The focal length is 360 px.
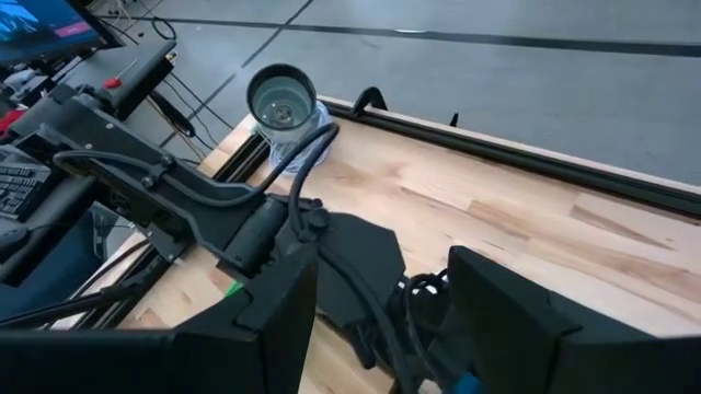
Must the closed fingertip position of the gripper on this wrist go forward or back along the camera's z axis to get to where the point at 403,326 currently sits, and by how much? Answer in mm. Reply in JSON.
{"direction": "forward", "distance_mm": 118}

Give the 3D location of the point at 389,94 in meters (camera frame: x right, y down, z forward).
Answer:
(0.231, -0.622, 2.125)

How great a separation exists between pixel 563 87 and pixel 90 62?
6.322 ft

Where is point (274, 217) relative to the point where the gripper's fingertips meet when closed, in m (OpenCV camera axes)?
(-0.067, -0.005, 0.155)

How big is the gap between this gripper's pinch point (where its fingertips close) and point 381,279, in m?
0.109

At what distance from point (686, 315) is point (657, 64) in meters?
1.727

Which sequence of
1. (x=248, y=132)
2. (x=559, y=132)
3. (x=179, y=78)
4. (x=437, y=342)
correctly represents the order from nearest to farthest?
1. (x=437, y=342)
2. (x=248, y=132)
3. (x=559, y=132)
4. (x=179, y=78)

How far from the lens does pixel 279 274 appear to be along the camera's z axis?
8.3 centimetres

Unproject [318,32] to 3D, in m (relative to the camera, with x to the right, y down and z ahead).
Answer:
(-0.271, -1.388, 2.954)

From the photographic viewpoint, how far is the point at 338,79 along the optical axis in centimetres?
241.9

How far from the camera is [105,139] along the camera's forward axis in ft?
0.925

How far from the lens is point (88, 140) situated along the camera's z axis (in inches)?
11.02

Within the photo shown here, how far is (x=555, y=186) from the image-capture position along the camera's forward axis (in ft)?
1.561

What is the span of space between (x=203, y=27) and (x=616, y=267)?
179.97 inches

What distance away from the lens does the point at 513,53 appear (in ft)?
6.344

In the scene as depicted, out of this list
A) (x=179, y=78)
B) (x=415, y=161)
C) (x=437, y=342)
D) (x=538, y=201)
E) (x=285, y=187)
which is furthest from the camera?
(x=179, y=78)

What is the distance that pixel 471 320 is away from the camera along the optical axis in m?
0.090

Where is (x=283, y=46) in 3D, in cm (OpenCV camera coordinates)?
(-57.7, -130.0, 302.7)

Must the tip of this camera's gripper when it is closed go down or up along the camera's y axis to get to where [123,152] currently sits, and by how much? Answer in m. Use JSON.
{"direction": "up", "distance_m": 0.055}

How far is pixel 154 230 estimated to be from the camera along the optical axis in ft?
2.258

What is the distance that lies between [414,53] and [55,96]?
225.8 centimetres

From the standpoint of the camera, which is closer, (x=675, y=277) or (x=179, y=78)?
(x=675, y=277)

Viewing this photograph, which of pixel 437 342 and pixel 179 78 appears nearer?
pixel 437 342

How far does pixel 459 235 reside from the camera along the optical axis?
488 mm

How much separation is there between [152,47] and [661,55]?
80.32 inches

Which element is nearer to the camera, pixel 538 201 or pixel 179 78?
pixel 538 201

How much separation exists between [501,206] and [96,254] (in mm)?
1604
